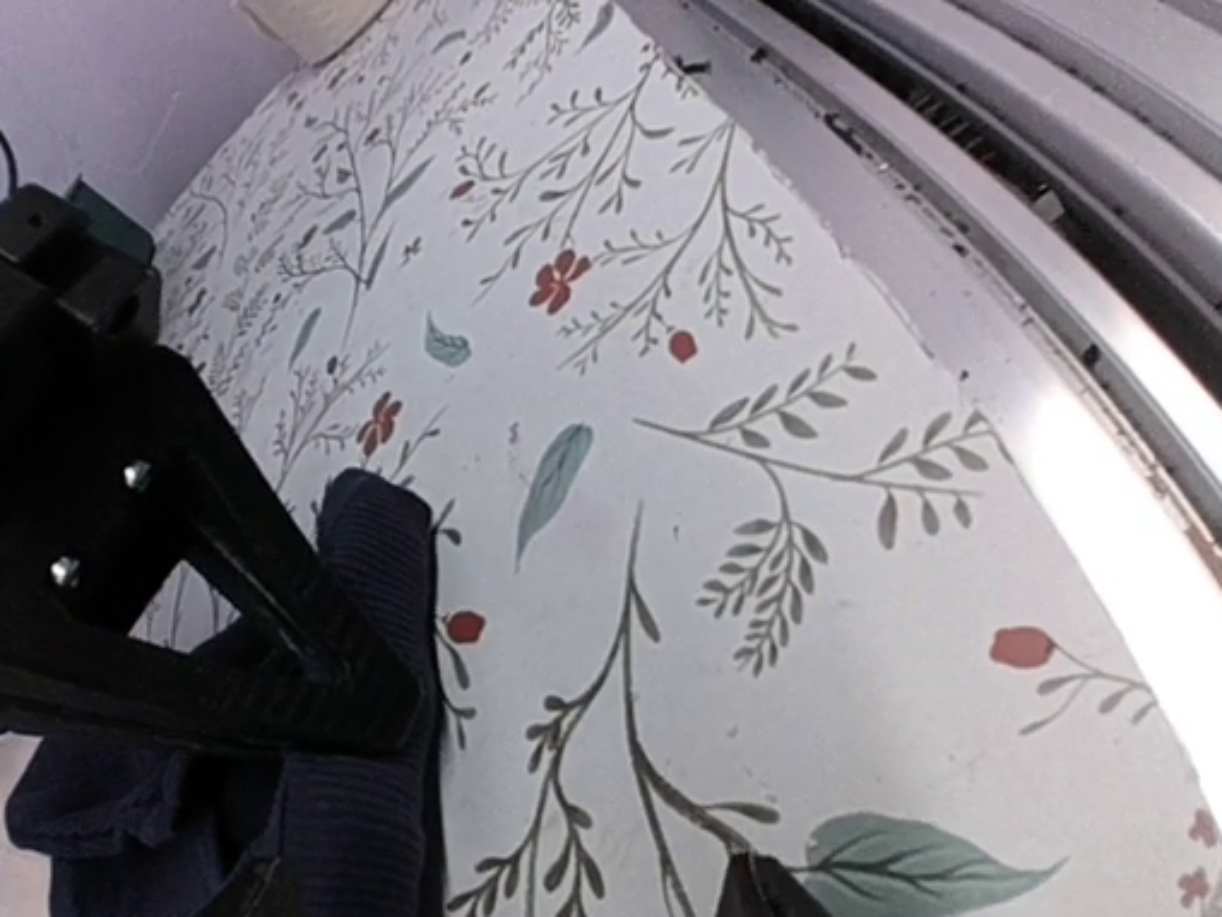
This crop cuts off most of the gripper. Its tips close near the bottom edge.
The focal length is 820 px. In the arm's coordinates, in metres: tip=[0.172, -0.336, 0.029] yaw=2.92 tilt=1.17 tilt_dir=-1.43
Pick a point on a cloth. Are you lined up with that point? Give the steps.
Cloth: pixel (145, 826)
Spot straight below the gripper: (631, 908)
Gap right in the picture ≈ -0.086 m
Gap up in the picture ≈ 0.013 m
Picture right, in the arm's axes = (cos(yaw), sin(yaw)) = (cos(2.92), sin(2.92)) = (-0.976, 0.220)
Picture up, in the arm's axes = (-sin(yaw), cos(yaw)) = (-0.220, -0.976)
Move = gap right × picture right + gap up × picture up = -0.086 × (-0.976, 0.220) + 0.013 × (-0.220, -0.976) = (0.081, -0.032) m
New position = tip + move = (0.172, -0.336) + (0.081, -0.032) = (0.253, -0.368) m
Length of the move = √(0.081² + (-0.032)²) = 0.087 m
Lined up (within 0.02 m)? 0.087 ≥ 0.02, so no
